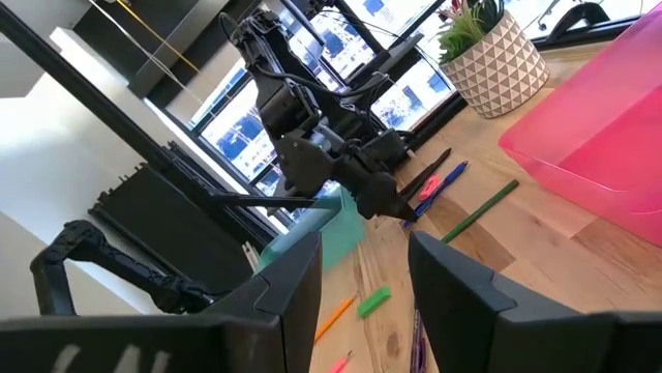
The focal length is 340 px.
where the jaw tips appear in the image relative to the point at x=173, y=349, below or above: above
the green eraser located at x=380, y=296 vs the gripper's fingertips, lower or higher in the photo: lower
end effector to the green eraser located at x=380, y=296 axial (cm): 26.1
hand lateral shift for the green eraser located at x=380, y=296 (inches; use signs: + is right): 1.7
